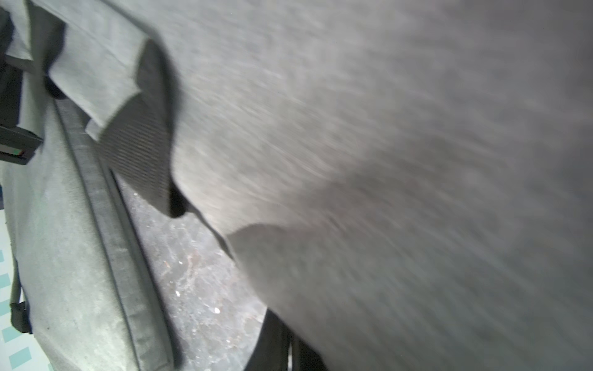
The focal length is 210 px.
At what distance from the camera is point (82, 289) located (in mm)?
194

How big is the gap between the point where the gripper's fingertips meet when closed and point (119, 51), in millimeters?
150

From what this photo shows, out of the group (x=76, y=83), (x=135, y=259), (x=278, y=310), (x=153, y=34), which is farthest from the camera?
(x=135, y=259)

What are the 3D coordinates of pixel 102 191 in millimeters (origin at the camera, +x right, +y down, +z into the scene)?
(-186, 9, 203)

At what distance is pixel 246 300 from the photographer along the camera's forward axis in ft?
0.422

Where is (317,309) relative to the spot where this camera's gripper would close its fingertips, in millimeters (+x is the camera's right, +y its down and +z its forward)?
(9, -7, -19)

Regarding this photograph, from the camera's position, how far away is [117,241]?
0.193 m

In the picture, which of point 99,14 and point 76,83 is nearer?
point 99,14

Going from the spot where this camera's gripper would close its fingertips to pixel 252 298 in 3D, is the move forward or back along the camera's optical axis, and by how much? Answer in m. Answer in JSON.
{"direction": "forward", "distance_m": 0.030}

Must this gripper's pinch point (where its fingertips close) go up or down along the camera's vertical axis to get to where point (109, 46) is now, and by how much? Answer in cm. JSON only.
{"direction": "up", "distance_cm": 12.2}

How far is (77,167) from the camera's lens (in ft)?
0.659

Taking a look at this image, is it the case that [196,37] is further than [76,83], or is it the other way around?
[76,83]

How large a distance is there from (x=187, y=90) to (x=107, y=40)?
0.072m

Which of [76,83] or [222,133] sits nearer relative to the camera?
[222,133]

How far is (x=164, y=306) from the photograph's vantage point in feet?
0.643

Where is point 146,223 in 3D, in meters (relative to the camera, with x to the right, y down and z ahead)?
(-0.134, 0.037, 0.192)

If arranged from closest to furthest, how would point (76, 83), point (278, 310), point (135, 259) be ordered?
point (278, 310) → point (76, 83) → point (135, 259)

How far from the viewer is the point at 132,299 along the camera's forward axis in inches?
7.17

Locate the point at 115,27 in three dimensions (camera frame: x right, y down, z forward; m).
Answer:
(-0.094, -0.077, 0.110)

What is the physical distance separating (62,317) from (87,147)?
18.3cm

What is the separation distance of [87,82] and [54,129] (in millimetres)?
127

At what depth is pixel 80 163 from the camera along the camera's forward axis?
0.667 ft

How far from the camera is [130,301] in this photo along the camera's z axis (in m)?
0.181

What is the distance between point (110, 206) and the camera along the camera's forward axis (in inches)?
7.93

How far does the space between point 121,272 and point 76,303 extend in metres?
0.074

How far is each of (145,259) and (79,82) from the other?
0.150 m

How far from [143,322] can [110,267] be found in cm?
5.4
